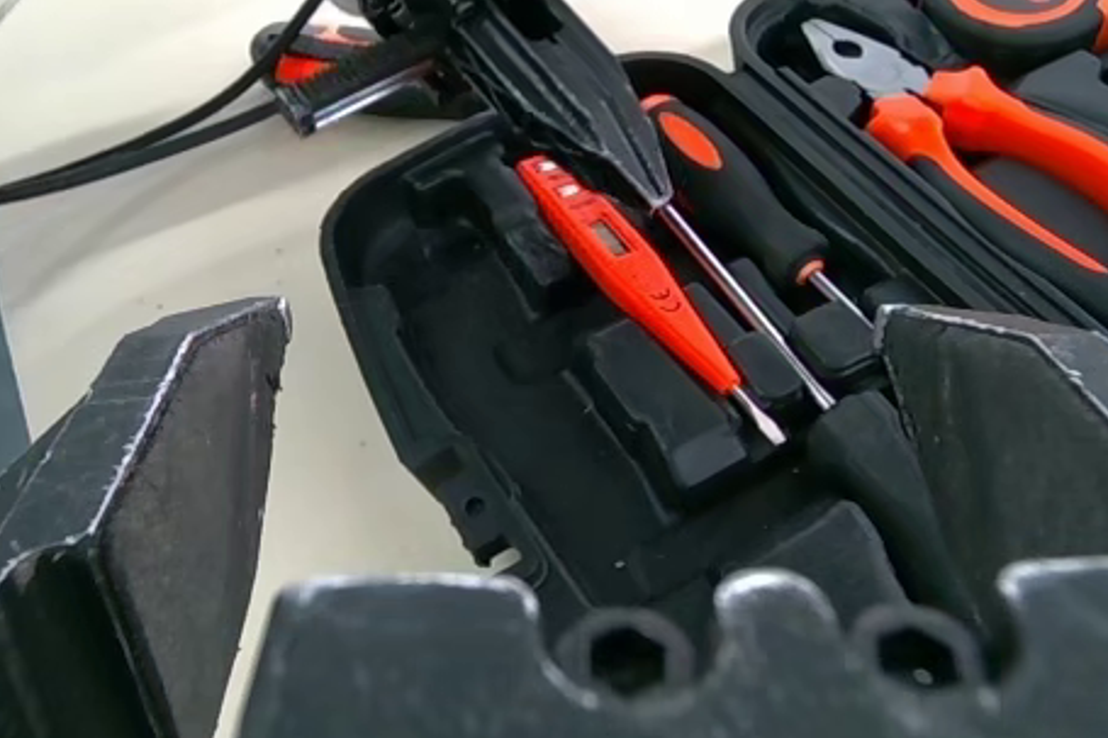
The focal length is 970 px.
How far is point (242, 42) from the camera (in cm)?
40.7
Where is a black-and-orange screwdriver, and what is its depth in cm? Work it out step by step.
Pixel: (719, 183)
Endpoints: (726, 240), (773, 195)
Size in pixels = √((773 - 726)² + (240 - 195)²) = 65 px
True size ≈ 1.9 cm
Distance = focal length × true size / size in pixels = 970 × 1.9 / 65 = 28.4 cm
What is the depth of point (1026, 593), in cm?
5.0
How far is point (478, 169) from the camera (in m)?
0.30
